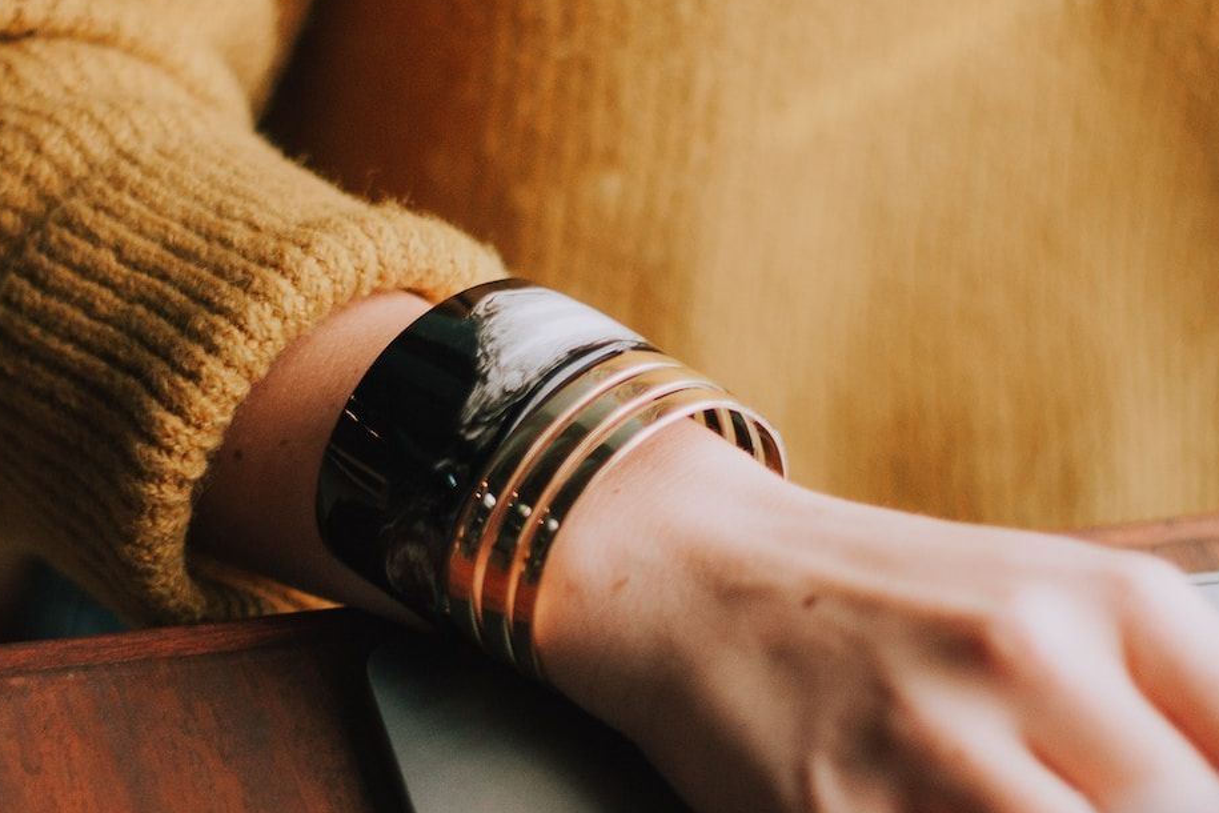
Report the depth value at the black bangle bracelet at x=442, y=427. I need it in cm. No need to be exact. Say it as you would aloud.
Fifty-nine centimetres.
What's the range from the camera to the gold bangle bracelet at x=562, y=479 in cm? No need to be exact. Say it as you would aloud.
Fifty-eight centimetres.
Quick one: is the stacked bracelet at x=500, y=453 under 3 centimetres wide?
No.
